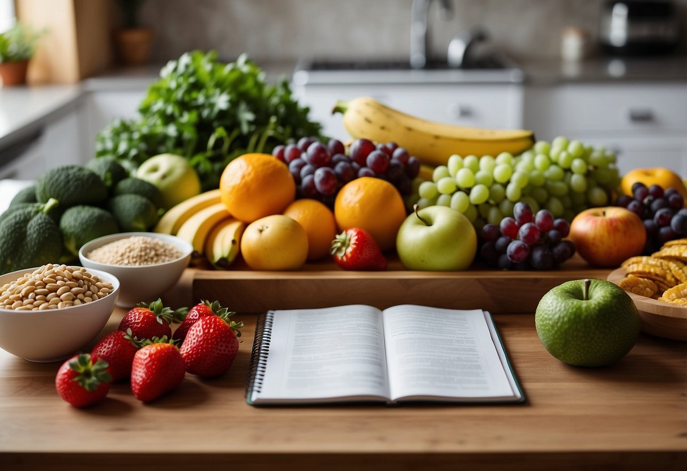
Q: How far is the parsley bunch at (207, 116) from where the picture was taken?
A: 119.6 centimeters
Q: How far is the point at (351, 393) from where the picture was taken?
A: 82.9 centimeters
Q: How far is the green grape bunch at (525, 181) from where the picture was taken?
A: 104.8 centimeters
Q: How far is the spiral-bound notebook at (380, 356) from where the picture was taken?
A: 88.4 centimeters
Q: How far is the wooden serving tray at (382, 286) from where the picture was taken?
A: 98.4 centimeters
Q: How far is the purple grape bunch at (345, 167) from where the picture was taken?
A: 106.3 centimeters
